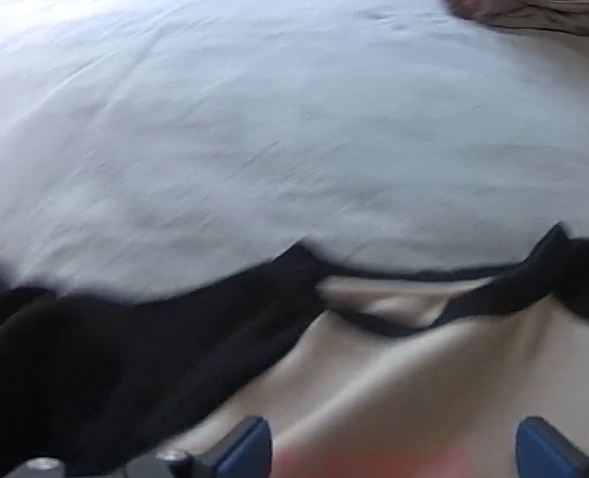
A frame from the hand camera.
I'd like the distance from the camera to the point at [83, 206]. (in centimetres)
approx. 38.3 cm
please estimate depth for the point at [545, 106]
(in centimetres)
approx. 51.0 cm
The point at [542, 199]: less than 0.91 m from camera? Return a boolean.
true
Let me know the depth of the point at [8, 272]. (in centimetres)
approx. 32.5 cm
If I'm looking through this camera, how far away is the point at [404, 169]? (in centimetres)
approx. 41.0 cm
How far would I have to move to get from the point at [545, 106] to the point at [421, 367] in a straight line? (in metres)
approx. 0.376 m
